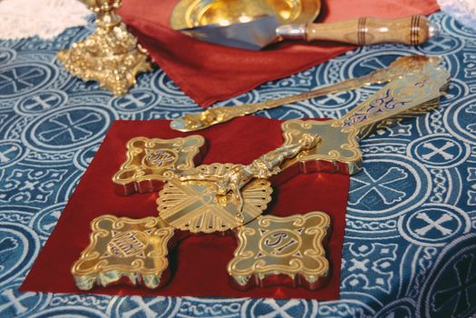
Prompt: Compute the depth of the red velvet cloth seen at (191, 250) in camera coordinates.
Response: 75.3 centimeters

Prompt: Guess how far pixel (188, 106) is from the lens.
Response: 92.1 centimeters

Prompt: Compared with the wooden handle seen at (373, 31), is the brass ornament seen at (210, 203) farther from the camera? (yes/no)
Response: no

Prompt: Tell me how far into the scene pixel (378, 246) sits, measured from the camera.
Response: 74.8 centimeters

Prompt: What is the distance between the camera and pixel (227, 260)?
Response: 74.4 centimeters

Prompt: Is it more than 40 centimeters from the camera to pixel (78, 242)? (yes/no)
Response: yes

